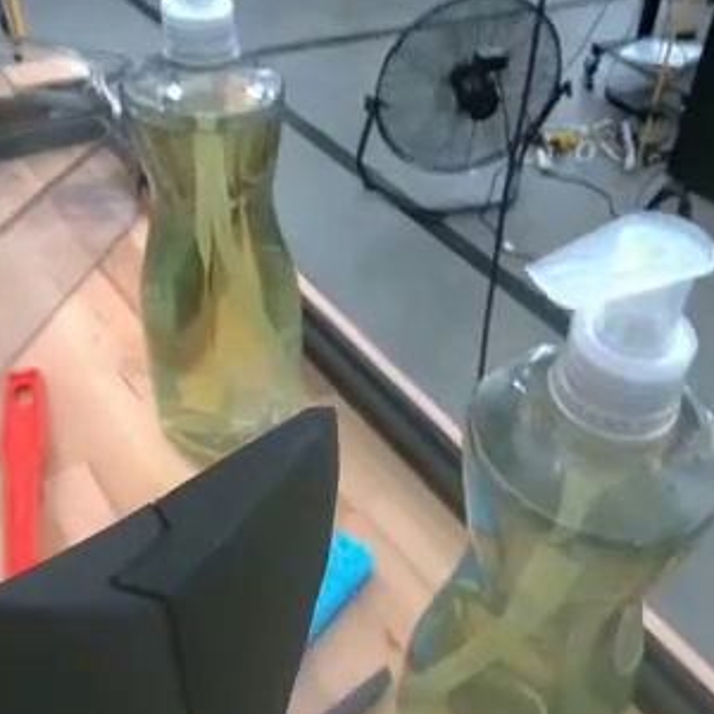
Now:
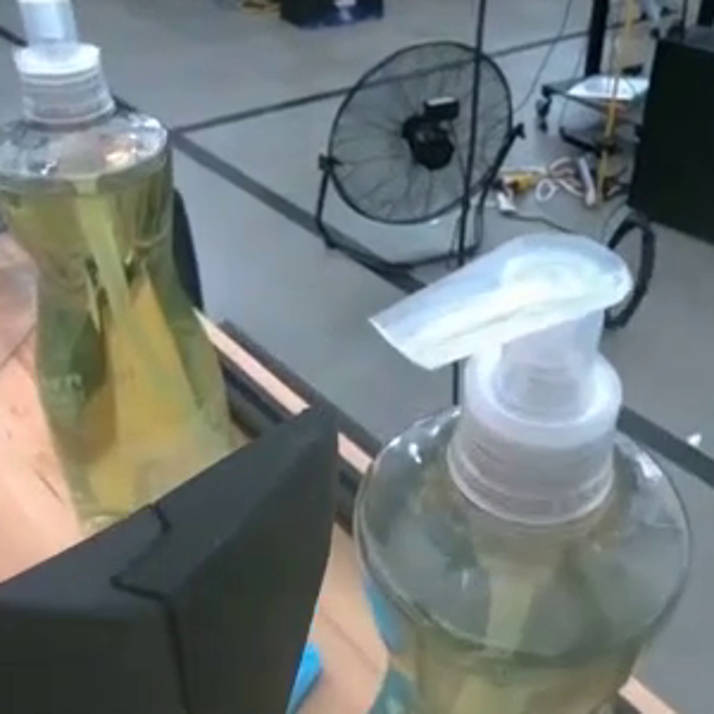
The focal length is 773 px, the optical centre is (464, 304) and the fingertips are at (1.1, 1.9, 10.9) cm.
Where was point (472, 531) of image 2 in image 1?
[561, 438]
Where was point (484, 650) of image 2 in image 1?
[560, 530]
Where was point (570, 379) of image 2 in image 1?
[658, 330]
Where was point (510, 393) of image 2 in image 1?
[609, 335]
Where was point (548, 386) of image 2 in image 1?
[640, 333]
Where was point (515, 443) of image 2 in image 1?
[608, 373]
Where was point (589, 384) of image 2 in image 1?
[672, 336]
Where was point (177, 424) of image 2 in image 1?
[261, 344]
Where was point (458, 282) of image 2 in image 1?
[585, 246]
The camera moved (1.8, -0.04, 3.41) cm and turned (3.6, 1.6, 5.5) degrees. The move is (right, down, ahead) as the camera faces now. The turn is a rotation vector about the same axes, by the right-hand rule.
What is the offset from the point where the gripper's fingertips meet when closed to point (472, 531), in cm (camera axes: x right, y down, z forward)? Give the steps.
Same point in image 1: (561, 438)
Lens distortion: small
With the camera's turn undone = (561, 438) rotated by (-3.6, -1.6, -5.5) degrees = (555, 479)
Shift in x = 555 − 472 = 83 px
Pixels from centre = 555 − 464 = 91 px
Depth = (focal length × move right − pixels from centre × move ahead) ÷ shift = (773 × 1.8 − 91 × 3.41) ÷ 83 = (1391.4 − 310.31) ÷ 83 = 1081.09 ÷ 83 = 13.0 cm
Right of the camera = (x − centre x) × depth ÷ focal length = (472 − 464) × 13.0 ÷ 773 = 0.1 cm
Down from the camera = (y − centre y) × depth ÷ focal length = (531 − 304) × 13.0 ÷ 773 = 3.8 cm
Offset = (right, down, depth) − fingertips = (0.1, 3.8, 13.0) − (1.1, 1.9, 10.9) = (-1.0, 1.9, 2.1) cm
Is that point where the fingertips would close? no
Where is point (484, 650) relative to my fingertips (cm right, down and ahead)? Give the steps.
Same point in image 1: (560, 530)
Lens distortion: small
With the camera's turn undone = (560, 530) rotated by (-3.6, -1.6, -5.5) degrees = (564, 573)
Shift in x = 564 − 484 = 80 px
Pixels from centre = 564 − 464 = 100 px
Depth = (focal length × move right − pixels from centre × move ahead) ÷ shift = (773 × 1.8 − 100 × 3.41) ÷ 80 = (1391.4 − 341) ÷ 80 = 1050.4 ÷ 80 = 13.1 cm
Right of the camera = (x − centre x) × depth ÷ focal length = (484 − 464) × 13.1 ÷ 773 = 0.3 cm
Down from the camera = (y − centre y) × depth ÷ focal length = (650 − 304) × 13.1 ÷ 773 = 5.9 cm
Offset = (right, down, depth) − fingertips = (0.3, 5.9, 13.1) − (1.1, 1.9, 10.9) = (-0.8, 4.0, 2.2) cm
Is that point where the fingertips would close? no
